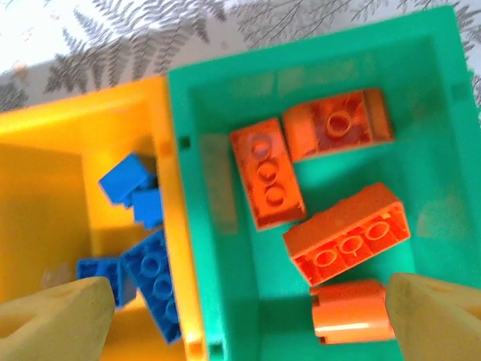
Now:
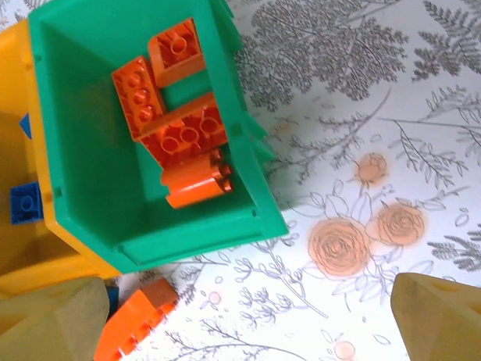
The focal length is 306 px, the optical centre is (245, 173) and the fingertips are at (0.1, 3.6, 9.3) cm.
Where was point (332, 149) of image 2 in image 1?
out of view
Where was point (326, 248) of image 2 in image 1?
out of view
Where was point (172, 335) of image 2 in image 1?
out of view
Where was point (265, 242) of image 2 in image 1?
out of view
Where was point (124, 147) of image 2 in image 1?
[241, 228]
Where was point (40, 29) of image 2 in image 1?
[187, 99]
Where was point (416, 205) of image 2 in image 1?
out of view
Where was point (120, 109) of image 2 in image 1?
[238, 180]
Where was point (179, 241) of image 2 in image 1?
out of view
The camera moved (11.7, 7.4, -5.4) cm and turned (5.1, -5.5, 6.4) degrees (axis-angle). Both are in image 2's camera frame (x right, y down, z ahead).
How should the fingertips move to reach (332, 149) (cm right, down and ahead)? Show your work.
In image 1: out of view, so can't triangulate
Depth by eye: about 20.9 cm
Right of the camera = (x - centre x) * depth / focal length = (332 - 245) * 20.9 / 306 = 5.9 cm
Down from the camera = (y - centre y) * depth / focal length = (149 - 173) * 20.9 / 306 = -1.6 cm
Offset = (right, down, depth) - fingertips = (5.9, -1.6, 20.9) - (0.1, 3.6, 9.3) = (5.8, -5.2, 11.6) cm
Would closing now pinch that exact spot? no
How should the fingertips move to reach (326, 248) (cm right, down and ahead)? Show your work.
In image 1: out of view, so can't triangulate
Depth by eye: about 20.4 cm
Right of the camera = (x - centre x) * depth / focal length = (326 - 245) * 20.4 / 306 = 5.4 cm
Down from the camera = (y - centre y) * depth / focal length = (248 - 173) * 20.4 / 306 = 5.0 cm
Offset = (right, down, depth) - fingertips = (5.4, 5.0, 20.4) - (0.1, 3.6, 9.3) = (5.3, 1.4, 11.1) cm
Would closing now pinch that exact spot? no
